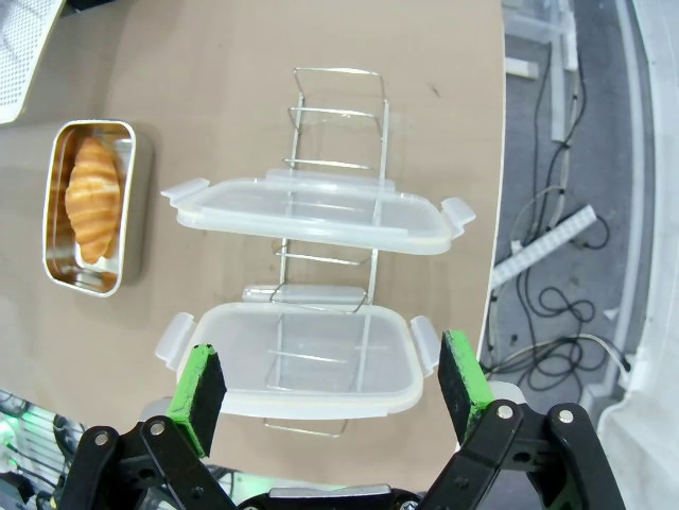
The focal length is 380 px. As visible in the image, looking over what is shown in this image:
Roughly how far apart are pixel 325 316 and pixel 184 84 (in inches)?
11.52

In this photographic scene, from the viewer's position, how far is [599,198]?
1.159 metres

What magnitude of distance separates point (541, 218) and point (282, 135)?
1.110m

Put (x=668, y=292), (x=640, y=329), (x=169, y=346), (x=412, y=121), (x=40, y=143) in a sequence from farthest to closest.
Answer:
(x=640, y=329) > (x=668, y=292) > (x=40, y=143) > (x=412, y=121) > (x=169, y=346)

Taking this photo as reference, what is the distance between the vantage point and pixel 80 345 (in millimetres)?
428

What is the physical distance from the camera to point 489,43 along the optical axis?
0.337 m

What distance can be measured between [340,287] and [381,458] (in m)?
0.208

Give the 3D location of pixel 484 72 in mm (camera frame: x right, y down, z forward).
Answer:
(148, -195, 343)

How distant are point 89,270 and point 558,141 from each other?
1.367 m

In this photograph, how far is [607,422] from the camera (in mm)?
1131

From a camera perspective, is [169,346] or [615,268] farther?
[615,268]

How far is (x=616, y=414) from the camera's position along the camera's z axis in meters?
1.111

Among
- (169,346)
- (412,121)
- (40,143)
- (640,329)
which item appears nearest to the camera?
(169,346)

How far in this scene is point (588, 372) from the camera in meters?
1.251

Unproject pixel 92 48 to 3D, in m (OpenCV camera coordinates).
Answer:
(-0.322, -0.280, 0.373)

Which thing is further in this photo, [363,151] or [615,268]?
[615,268]

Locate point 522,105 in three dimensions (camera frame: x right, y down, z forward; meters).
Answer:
(0.624, -0.538, 1.141)

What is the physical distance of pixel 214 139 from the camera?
0.377 metres

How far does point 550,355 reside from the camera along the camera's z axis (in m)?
1.263

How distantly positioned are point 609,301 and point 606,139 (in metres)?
0.602

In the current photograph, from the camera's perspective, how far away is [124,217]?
34.2 cm

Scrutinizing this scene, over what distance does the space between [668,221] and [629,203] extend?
183 millimetres

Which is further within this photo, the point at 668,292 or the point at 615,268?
the point at 615,268
